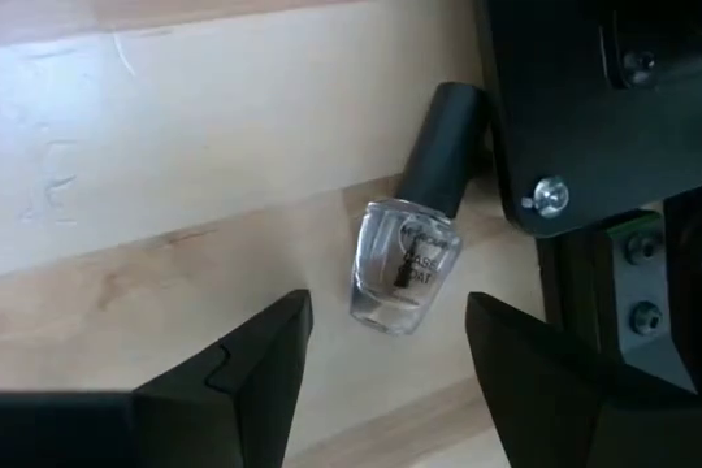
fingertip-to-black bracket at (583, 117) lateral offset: Right 2 inches.
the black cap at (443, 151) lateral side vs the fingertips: Right.
